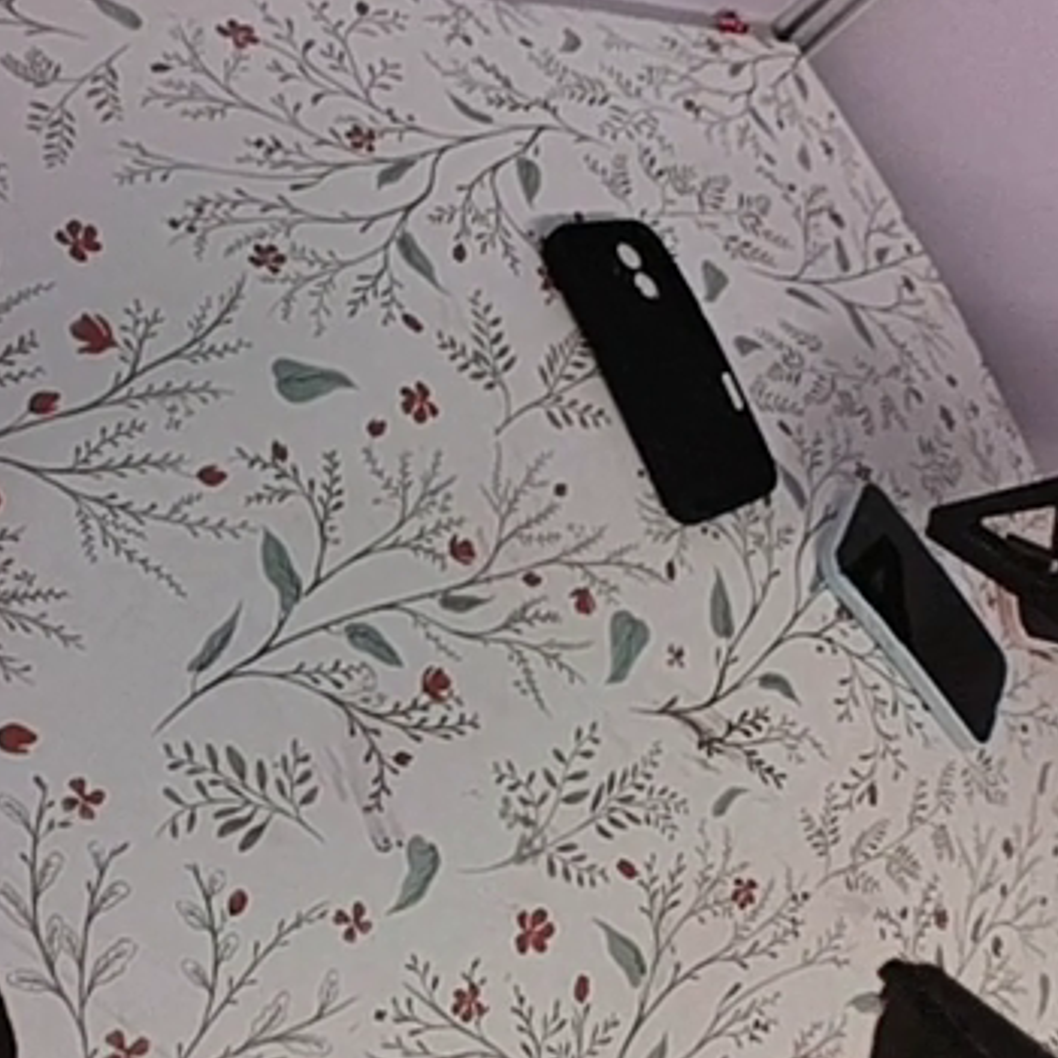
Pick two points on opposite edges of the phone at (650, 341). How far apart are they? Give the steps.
Actual span ≈ 15.3 cm
Endpoints: (591, 221), (733, 509)
Span in the image = √((733 - 591)² + (509 - 221)²) = 321 px
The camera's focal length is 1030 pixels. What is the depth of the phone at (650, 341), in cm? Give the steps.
Depth = focal length × actual span / span in the image = 1030 × 15.3 / 321 = 49.1 cm
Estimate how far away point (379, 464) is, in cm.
37.6
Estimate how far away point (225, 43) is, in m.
0.419
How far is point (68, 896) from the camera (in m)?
0.268
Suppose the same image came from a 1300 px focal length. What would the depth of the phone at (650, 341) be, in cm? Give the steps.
Depth = focal length × actual span / span in the image = 1300 × 15.3 / 321 = 62.0 cm
